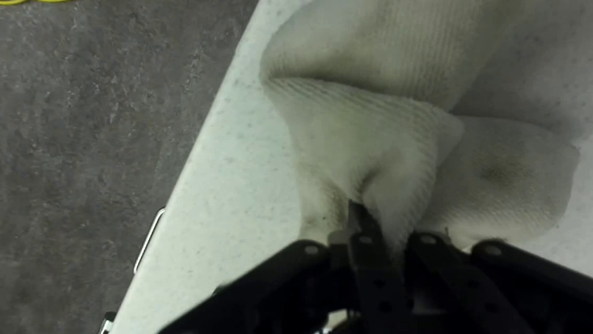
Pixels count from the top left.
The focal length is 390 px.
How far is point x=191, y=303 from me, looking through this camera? roughly 295 millimetres
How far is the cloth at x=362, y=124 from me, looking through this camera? roughly 140 millimetres
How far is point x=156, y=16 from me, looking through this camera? roughly 1009 millimetres
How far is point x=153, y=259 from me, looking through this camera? roughly 278 millimetres
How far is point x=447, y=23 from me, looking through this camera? roughly 137 millimetres
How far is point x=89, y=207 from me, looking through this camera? roughly 1276 millimetres
